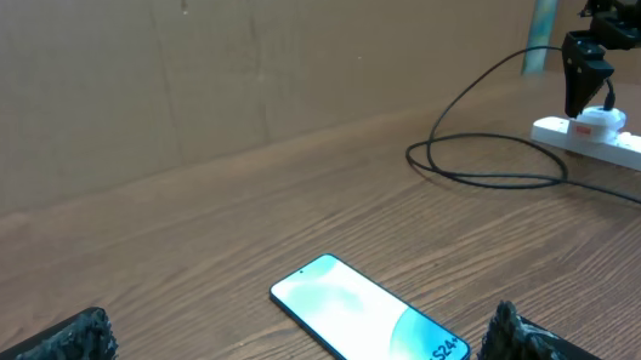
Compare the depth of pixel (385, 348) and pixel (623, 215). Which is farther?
pixel (623, 215)
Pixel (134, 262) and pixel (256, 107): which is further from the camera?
pixel (256, 107)
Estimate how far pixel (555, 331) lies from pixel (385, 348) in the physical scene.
about 132 millimeters
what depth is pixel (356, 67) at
about 722 millimeters
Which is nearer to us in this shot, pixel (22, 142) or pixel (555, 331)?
pixel (555, 331)
